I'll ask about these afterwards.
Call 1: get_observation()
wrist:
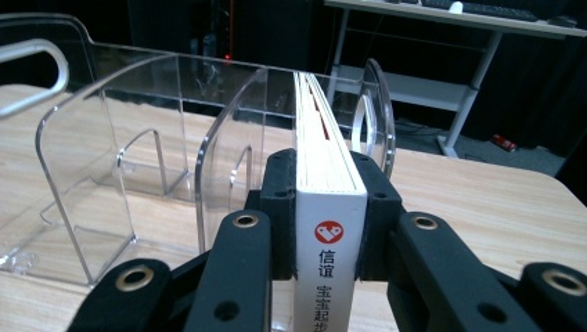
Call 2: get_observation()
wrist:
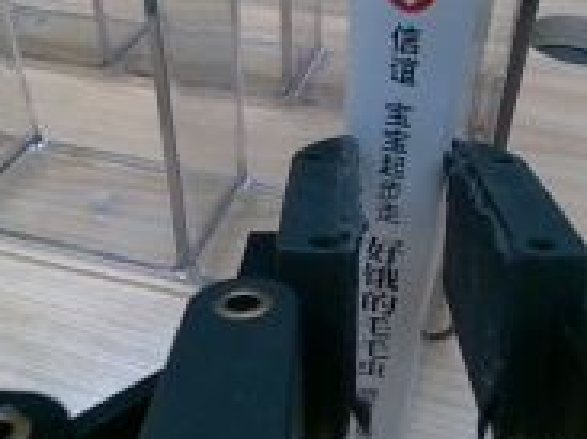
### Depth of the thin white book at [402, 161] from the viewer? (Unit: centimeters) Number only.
10.4

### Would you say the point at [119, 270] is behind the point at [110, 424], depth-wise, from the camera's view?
Yes

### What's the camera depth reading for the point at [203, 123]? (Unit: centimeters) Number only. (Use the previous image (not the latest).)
40.8

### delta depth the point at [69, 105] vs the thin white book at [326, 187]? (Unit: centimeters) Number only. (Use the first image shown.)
8.2

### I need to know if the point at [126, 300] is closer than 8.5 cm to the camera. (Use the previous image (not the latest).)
Yes

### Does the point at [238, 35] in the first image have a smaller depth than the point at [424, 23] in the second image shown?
No

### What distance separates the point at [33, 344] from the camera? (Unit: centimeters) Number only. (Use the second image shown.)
20.0

